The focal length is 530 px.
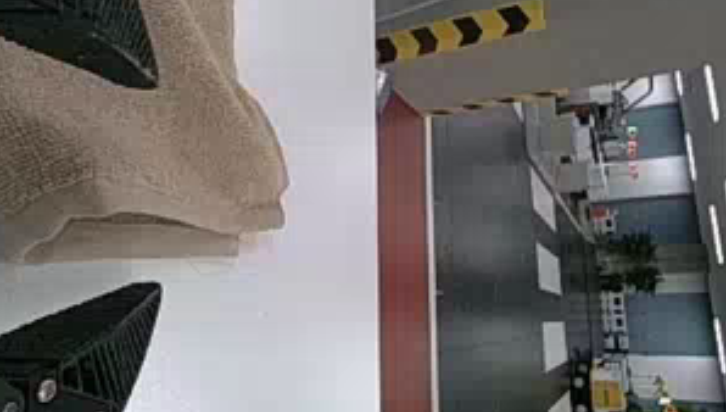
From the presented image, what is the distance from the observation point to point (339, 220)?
1.361 ft

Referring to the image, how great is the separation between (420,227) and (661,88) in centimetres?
1161.1

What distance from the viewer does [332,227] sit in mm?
403

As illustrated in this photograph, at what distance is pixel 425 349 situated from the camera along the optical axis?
111.59 inches

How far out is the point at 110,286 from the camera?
232 millimetres

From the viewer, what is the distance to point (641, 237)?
12.75 meters

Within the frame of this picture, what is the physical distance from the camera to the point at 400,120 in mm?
2846

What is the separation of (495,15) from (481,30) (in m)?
0.08

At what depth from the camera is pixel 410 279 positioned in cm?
277.2

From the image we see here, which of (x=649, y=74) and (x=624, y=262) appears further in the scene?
(x=624, y=262)

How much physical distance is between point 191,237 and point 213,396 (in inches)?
3.43

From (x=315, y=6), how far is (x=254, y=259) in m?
0.21

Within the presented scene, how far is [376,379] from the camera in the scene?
1.452 feet

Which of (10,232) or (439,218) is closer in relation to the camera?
(10,232)

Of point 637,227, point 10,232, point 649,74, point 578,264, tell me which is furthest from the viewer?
point 637,227

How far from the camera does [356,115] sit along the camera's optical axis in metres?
0.46

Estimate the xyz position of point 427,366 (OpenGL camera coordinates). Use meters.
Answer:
(0.341, -0.853, -2.856)

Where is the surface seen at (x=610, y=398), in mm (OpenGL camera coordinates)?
(3458, -2692, -7549)

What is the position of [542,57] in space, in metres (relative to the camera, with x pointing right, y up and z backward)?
(0.790, 0.659, -2.322)

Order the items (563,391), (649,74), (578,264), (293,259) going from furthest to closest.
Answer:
(578,264) → (563,391) → (649,74) → (293,259)

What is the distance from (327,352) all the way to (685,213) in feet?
46.41

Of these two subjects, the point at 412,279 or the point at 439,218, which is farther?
the point at 439,218

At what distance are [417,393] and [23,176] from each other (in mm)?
2724
